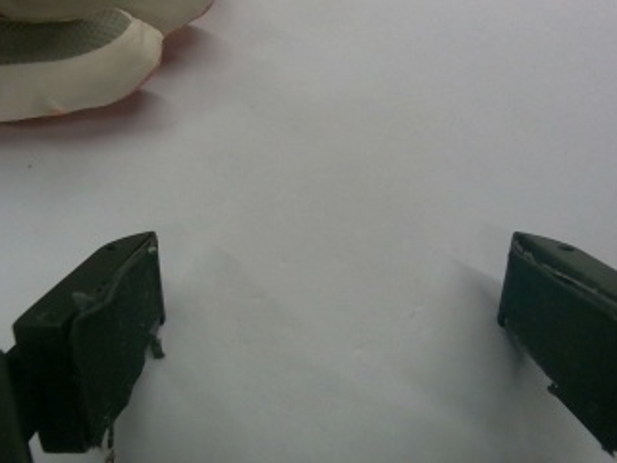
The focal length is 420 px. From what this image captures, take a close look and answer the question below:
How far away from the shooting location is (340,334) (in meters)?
0.118

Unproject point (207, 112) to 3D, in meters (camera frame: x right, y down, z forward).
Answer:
(-0.037, -0.043, 0.151)

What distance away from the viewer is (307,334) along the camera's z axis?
11.8 centimetres

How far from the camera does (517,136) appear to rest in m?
0.151

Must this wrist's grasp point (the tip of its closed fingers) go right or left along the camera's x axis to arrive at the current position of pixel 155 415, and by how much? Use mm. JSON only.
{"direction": "left", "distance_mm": 42}

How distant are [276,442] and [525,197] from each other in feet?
0.355

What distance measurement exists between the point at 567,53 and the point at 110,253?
0.631ft

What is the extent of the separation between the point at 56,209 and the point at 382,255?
0.101 meters

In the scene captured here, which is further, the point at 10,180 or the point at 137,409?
the point at 10,180

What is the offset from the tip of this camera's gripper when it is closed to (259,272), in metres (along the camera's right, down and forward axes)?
(-0.020, 0.006, 0.012)

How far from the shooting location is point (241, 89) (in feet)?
0.516

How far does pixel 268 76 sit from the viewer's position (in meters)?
0.161

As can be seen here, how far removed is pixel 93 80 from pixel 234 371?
9.8cm

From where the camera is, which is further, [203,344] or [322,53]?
[322,53]

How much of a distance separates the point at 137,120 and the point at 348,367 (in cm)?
11.1

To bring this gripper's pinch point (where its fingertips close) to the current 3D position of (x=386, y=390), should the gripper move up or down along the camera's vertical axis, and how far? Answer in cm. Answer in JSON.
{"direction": "down", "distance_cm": 3.6}

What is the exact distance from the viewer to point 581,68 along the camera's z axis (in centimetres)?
17.3

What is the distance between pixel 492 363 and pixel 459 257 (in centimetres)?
3.8

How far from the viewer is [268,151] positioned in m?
0.145

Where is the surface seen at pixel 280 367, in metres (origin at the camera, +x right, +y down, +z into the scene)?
(-0.008, 0.037, 0.113)

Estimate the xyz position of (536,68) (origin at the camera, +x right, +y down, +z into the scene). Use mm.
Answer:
(93, -66, 172)

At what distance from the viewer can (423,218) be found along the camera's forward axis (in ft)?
0.448

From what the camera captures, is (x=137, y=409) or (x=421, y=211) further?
(x=421, y=211)

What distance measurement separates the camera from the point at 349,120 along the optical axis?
150 mm

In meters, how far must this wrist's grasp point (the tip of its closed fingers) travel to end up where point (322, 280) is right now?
0.015
